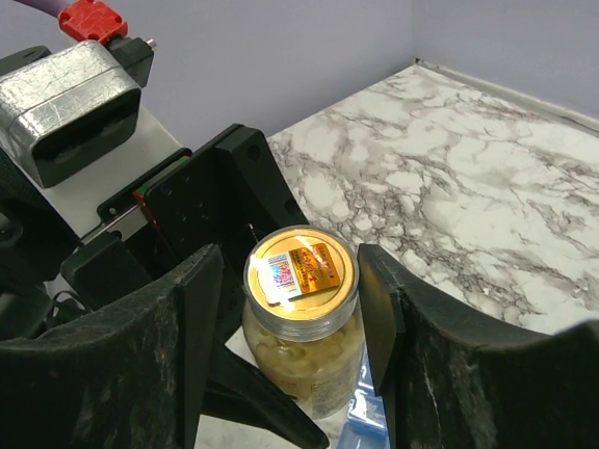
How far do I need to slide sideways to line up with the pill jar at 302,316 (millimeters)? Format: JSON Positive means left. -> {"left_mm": -5}
